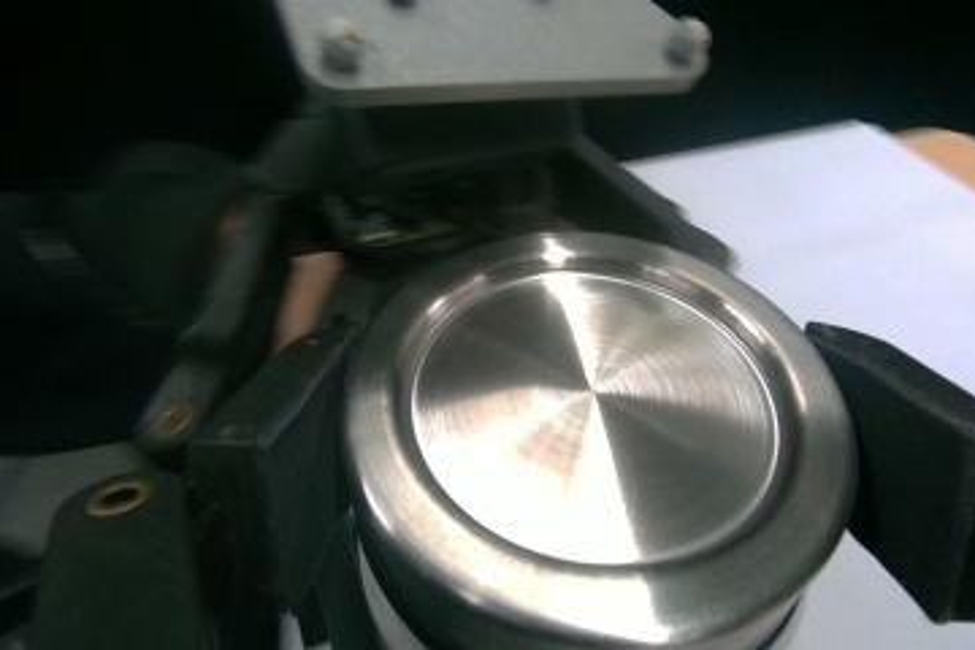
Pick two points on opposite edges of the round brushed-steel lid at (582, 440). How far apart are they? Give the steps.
Physical span ≈ 6.3 cm
Endpoints: (348, 440), (849, 440)
Span in the image = 849 − 348 = 501 px
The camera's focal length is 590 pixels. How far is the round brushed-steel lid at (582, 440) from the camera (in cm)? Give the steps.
Depth = focal length × physical span ÷ span in the image = 590 × 6.3 ÷ 501 = 7.4 cm
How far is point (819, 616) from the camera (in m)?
0.234
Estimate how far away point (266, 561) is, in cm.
6.4
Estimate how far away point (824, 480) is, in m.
0.071
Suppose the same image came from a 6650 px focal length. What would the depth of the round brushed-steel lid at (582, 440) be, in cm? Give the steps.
Depth = focal length × physical span ÷ span in the image = 6650 × 6.3 ÷ 501 = 83.6 cm
